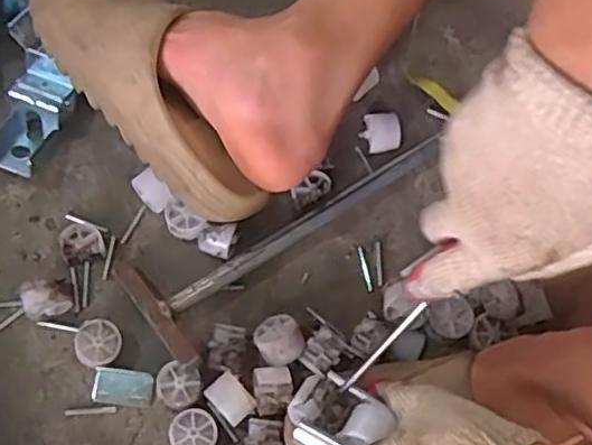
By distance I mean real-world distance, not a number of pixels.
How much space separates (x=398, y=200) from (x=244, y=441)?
0.241 m

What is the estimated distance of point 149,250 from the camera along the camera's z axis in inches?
22.13

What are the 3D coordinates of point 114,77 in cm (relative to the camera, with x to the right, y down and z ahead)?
(-13.6, -10.8, 51.6)

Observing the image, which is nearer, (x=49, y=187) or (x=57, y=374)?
(x=57, y=374)

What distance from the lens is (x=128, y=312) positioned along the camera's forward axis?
21.37 inches

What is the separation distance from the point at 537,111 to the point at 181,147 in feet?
0.943

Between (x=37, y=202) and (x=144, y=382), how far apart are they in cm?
17.8

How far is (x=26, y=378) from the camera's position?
0.519 meters

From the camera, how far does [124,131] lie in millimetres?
535

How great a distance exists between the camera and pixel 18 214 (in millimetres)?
563

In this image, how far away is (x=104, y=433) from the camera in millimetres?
510

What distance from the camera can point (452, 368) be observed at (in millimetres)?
475

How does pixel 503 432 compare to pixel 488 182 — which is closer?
pixel 488 182

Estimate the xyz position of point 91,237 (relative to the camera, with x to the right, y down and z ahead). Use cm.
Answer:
(-16.3, 1.2, 54.1)

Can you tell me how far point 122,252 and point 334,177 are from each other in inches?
7.41

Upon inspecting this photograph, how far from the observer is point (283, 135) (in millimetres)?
491

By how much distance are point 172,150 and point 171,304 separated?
0.381 ft

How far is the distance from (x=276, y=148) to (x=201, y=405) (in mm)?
198

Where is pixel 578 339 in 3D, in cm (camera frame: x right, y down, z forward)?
(18.1, 7.5, 44.9)

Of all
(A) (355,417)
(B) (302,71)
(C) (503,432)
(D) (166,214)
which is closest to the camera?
(C) (503,432)

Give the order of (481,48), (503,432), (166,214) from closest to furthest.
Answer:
1. (503,432)
2. (166,214)
3. (481,48)

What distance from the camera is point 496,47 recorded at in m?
0.650
